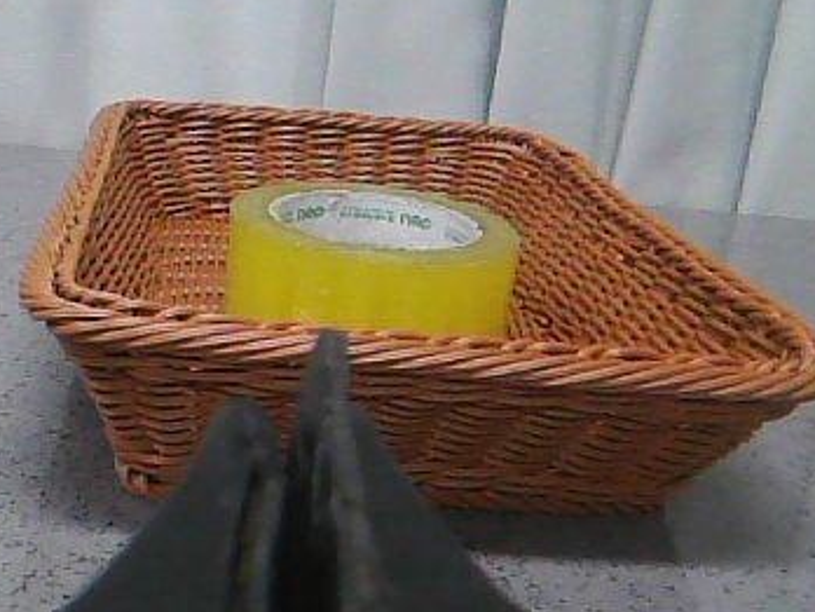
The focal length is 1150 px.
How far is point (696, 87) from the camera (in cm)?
80.7
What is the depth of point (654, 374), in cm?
31.1
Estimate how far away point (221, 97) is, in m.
0.79
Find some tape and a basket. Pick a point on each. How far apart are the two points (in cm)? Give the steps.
Tape: pixel (338, 254), depth ~ 38.9 cm
Basket: pixel (645, 359), depth ~ 31.8 cm
Gap across the image ~ 8.7 cm
Depth gap = 38.9 - 31.8 = 7.1 cm
Distance = sqrt(gap across the image**2 + depth gap**2) = sqrt(8.7**2 + 7.1**2) = 11.2 cm
